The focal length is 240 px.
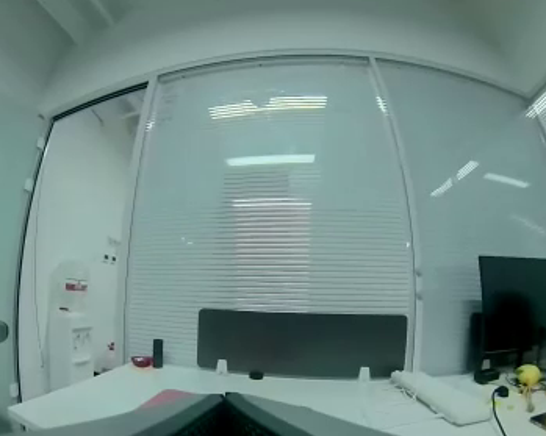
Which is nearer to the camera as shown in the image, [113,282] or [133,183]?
[133,183]

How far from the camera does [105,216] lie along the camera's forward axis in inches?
87.28

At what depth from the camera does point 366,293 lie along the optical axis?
868 mm

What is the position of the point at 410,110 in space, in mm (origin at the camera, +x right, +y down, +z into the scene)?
(694, -562, 1154)

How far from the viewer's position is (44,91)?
1.436 meters

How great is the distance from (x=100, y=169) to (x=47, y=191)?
754 mm

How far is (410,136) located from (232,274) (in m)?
1.035

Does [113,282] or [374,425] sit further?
[113,282]

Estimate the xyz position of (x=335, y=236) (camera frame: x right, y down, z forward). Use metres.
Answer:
(0.246, 0.068, 0.943)

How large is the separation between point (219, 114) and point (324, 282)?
927mm

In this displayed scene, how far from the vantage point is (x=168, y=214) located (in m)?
0.998

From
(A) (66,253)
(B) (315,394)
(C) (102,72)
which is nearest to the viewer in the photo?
(B) (315,394)

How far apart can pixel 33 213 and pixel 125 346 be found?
4.965ft

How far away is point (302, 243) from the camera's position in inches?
36.90

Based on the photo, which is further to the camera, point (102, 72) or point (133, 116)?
point (133, 116)

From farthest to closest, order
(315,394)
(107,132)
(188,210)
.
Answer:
1. (107,132)
2. (188,210)
3. (315,394)

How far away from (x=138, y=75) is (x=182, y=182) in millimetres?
908

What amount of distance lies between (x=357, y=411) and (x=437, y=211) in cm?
86.1

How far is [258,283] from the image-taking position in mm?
886

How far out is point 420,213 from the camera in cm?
97.0

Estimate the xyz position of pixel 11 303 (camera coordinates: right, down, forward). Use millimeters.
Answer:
(-1614, 434, 860)

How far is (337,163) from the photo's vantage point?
3.451 feet

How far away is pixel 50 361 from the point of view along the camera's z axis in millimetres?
1158
